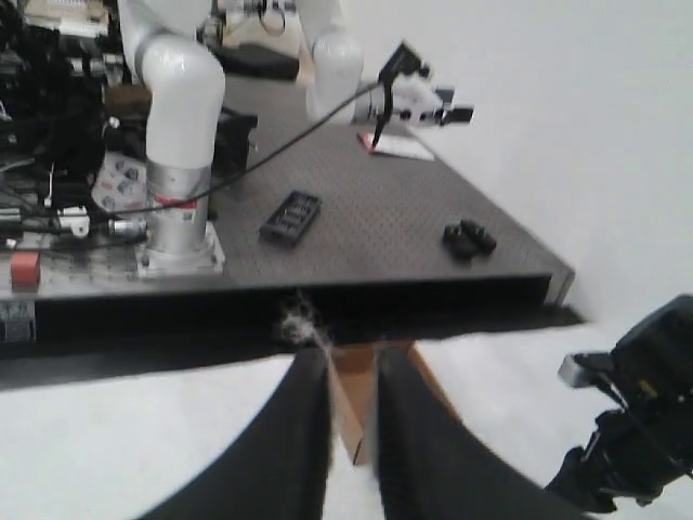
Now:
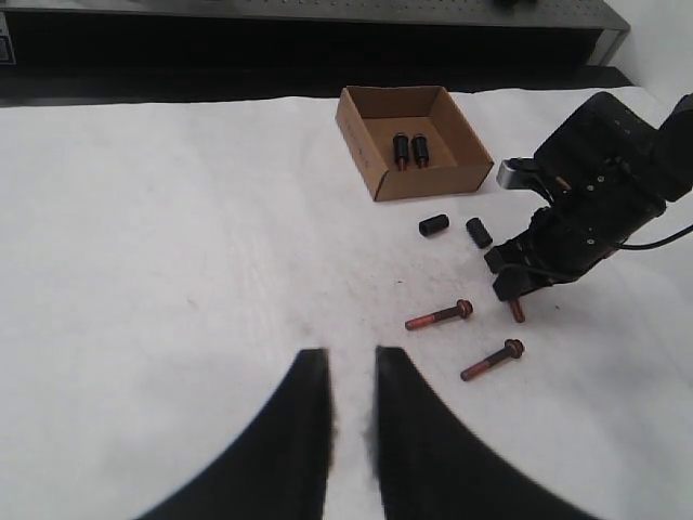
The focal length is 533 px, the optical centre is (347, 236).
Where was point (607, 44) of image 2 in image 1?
[559, 286]
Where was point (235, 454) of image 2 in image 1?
on the gripper
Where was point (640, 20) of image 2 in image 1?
[581, 264]
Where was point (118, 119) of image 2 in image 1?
[119, 393]
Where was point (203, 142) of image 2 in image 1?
[194, 410]
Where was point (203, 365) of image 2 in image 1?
out of view
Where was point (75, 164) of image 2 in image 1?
[74, 444]
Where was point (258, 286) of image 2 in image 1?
out of view
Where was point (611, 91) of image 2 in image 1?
[568, 329]
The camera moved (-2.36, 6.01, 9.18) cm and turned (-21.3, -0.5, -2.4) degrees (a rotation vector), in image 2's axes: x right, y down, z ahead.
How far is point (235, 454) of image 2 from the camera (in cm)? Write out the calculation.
Same point in image 1: it moves with the camera, so can't triangulate
Estimated depth ≈ 7.6 cm
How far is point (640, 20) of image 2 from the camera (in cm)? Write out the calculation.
Same point in image 1: (581, 264)
Lens distortion: small
Corrected for the turn = (581, 264) rotated by (21.3, 0.5, 2.4) degrees = (601, 70)
Parallax in y = 70 − 20 = 50 px
Pixels from centre = 70 − 236 = -166 px
Depth = (focal length × move down − pixels from centre × move ahead) ÷ parallax = (533 × 6.01 − (-166) × 9.18) ÷ 50 = (3203.33 − (-1523.88)) ÷ 50 = 4727.21 ÷ 50 = 94.5 cm
